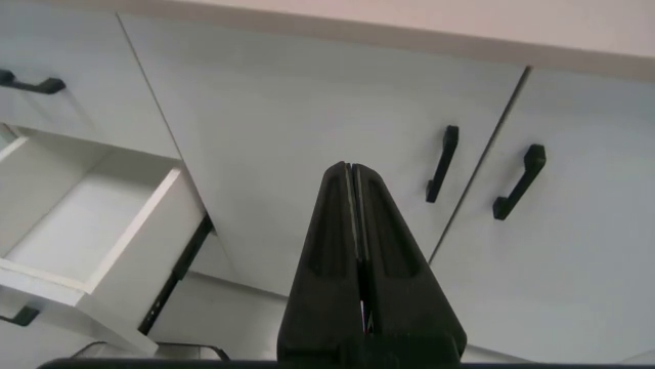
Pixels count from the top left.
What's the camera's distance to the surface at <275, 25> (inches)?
The surface at <275, 25> sits about 11.3 inches away.
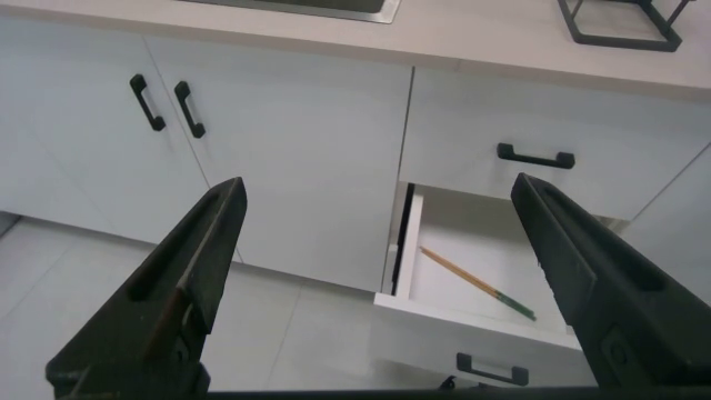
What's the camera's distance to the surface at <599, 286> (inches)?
The surface at <599, 286> sits about 3.3 inches away.
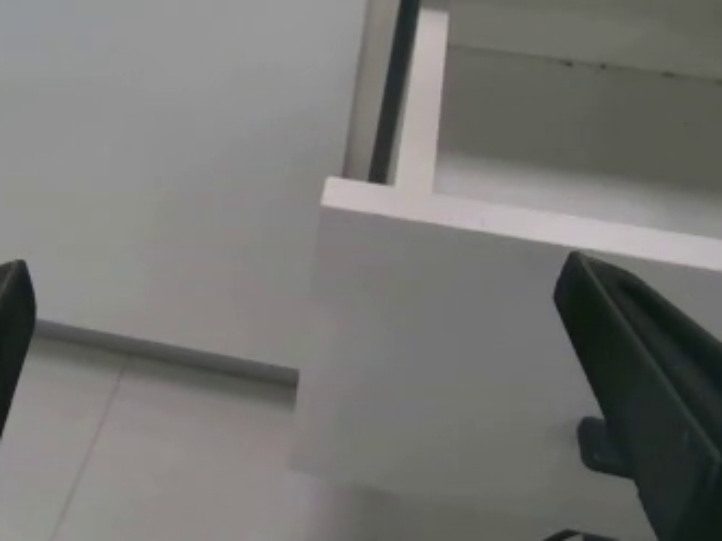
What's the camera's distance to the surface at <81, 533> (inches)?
The surface at <81, 533> sits about 27.6 inches away.
